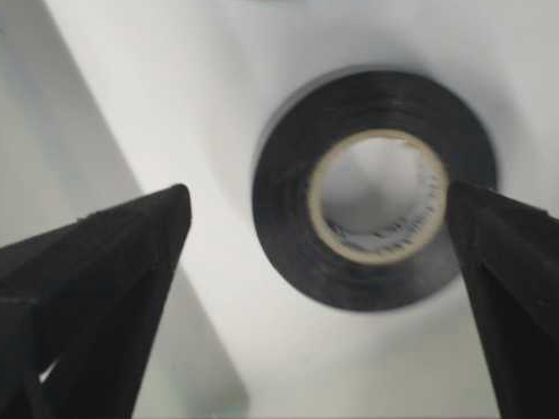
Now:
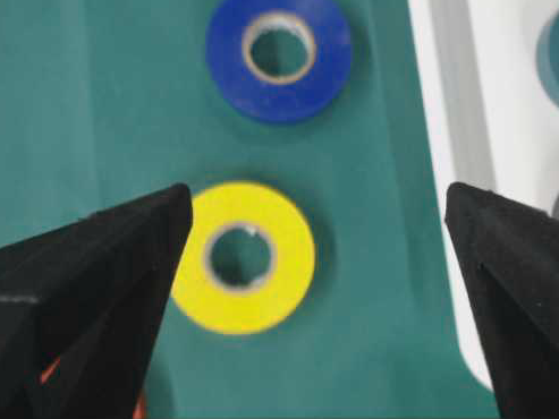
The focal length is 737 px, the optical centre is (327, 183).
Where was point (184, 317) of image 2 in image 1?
out of view
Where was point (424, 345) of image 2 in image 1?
out of view
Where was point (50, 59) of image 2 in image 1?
out of view
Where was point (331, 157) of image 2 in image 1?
out of view
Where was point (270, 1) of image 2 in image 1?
out of view
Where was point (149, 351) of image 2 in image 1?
on the gripper
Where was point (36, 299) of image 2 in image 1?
on the gripper
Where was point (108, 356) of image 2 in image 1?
on the gripper
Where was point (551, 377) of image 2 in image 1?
on the gripper
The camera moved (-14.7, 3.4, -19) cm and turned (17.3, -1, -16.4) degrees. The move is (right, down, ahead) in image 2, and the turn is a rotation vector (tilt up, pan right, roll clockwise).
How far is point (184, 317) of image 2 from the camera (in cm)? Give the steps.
In image 1: out of view, so can't triangulate
Depth ≈ 36.9 cm
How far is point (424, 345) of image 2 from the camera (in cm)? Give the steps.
In image 1: out of view, so can't triangulate
Depth ≈ 37.7 cm
